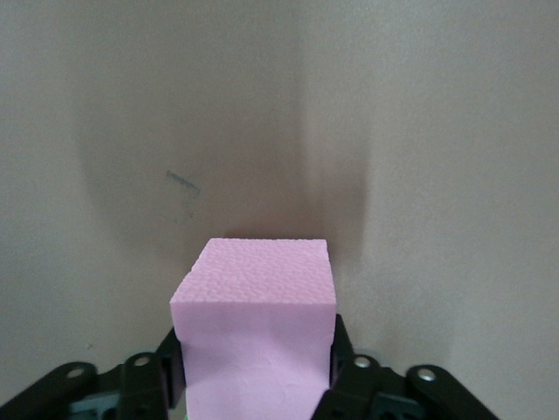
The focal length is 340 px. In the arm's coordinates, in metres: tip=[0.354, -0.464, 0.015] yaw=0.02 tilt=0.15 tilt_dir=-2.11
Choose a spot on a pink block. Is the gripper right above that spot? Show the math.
Pink block: at (253, 324)
Going straight down, the gripper lands at: (261, 341)
Offset right in the image ~ 0.004 m
Offset up in the image ~ 0.033 m
Image right, in the arm's axes = (cos(yaw), sin(yaw)) = (cos(0.02), sin(0.02)) = (1.000, 0.020)
Image up, in the arm's axes = (-sin(yaw), cos(yaw)) = (-0.020, 1.000)
Move = offset right * image right + offset up * image up = 0.004 * (1.000, 0.020) + 0.033 * (-0.020, 1.000) = (0.003, 0.033) m
New position = tip + move = (0.354, -0.464) + (0.003, 0.033) = (0.357, -0.431) m
Distance to move = sqrt(0.003**2 + 0.033**2) = 0.033 m
Lined up (within 0.02 m)? 0.033 >= 0.02, so no
